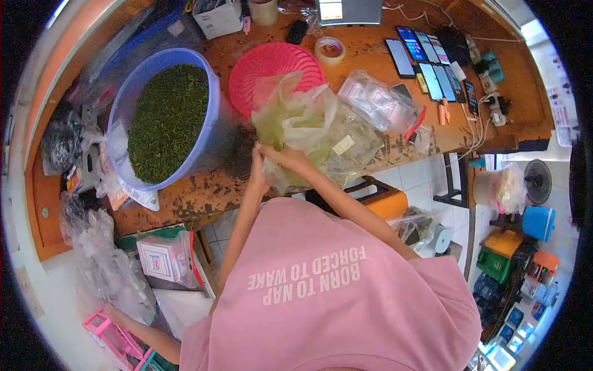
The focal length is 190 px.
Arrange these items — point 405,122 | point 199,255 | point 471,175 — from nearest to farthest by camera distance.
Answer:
point 405,122, point 199,255, point 471,175

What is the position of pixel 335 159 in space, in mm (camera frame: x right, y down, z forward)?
(118, -68, 523)

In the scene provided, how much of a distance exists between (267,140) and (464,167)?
52.72 inches

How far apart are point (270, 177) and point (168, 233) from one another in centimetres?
39.7

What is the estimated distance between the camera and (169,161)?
0.965 feet

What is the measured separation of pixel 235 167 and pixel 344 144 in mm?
316

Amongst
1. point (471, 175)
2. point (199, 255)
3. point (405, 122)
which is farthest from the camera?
point (471, 175)

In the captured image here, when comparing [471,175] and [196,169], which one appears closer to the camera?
[196,169]

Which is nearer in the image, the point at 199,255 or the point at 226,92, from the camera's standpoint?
the point at 226,92

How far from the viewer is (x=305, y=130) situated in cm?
40.4

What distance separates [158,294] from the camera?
0.515 m

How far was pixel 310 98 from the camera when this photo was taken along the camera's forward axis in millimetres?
479

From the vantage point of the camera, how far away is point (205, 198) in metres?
0.528

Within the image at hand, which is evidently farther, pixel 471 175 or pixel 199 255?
pixel 471 175

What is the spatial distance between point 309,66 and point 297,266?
54.0 cm

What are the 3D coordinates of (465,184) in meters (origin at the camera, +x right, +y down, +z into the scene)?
(1.210, 0.009, 0.930)

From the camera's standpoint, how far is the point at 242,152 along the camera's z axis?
522mm

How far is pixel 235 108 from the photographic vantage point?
50.4 centimetres

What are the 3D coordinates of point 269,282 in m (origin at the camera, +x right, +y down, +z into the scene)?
(-0.028, 0.113, 0.195)

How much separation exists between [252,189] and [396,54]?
66.0 cm

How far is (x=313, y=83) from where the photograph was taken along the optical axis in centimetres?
50.3

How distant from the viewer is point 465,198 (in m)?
0.963

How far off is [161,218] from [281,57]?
64.5cm
